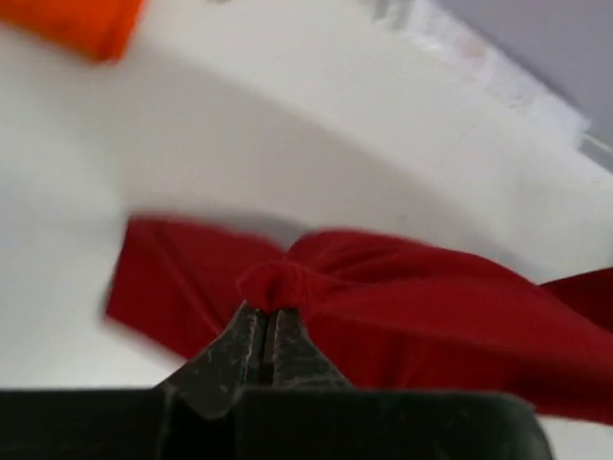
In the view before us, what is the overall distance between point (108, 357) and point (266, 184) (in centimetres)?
19.4

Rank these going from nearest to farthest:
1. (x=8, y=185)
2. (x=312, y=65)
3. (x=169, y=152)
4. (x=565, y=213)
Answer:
(x=8, y=185) < (x=169, y=152) < (x=312, y=65) < (x=565, y=213)

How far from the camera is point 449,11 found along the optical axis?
525 mm

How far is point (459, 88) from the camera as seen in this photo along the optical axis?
20.63 inches

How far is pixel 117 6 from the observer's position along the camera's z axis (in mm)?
342

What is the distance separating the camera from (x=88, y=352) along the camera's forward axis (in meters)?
0.371

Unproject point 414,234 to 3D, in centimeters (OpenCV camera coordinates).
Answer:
(11.0, 0.5, 50.4)

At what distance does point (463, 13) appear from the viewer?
521 mm

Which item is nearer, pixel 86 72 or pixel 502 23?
pixel 86 72

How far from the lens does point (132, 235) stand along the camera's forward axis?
0.380m

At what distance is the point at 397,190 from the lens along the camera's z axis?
493 mm

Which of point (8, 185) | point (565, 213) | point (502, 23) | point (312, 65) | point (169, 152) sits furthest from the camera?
point (565, 213)

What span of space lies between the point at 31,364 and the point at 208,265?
15.1 cm

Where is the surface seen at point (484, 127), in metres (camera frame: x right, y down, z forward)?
(0.193, -0.111, 0.541)

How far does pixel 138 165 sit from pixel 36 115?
7.9cm

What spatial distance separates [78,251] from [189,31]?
19.6cm

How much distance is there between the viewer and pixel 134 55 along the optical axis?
37.9 centimetres

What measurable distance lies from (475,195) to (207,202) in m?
0.298

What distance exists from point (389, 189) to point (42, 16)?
1.059 feet

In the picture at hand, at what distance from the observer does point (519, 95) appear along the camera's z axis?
0.574 meters

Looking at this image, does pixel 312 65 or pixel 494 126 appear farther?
pixel 494 126

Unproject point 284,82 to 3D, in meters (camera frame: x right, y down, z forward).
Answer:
(-0.020, -0.129, 0.436)
